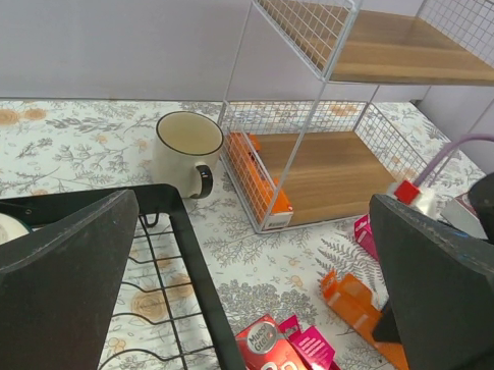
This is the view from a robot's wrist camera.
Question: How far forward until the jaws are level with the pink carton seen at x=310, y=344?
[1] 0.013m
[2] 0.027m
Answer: [2] 0.027m

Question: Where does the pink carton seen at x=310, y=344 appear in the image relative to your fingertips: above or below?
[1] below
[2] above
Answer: [1] below

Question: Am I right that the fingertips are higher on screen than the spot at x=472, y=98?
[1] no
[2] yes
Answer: [1] no

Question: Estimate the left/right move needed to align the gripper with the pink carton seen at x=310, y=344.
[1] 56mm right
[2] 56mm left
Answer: [1] 56mm right

